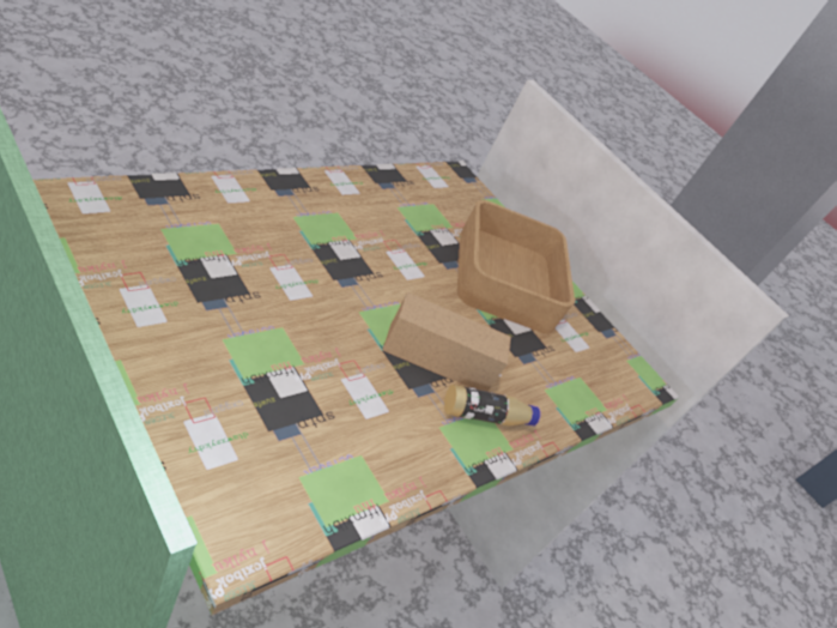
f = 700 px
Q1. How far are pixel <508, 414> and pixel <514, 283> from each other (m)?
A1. 0.350m

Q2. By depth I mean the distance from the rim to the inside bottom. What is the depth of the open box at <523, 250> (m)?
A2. 0.062m

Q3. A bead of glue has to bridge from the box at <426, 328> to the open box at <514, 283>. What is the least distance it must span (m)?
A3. 0.124m

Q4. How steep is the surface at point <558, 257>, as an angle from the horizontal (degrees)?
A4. 89°

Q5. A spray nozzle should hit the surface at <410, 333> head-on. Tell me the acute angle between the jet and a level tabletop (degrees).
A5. 0°

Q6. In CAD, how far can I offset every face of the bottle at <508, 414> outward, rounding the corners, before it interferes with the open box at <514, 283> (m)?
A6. 0.206m

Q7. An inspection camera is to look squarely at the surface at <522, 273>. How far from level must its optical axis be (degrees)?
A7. 90°

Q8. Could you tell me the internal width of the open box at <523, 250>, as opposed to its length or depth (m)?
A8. 0.174m

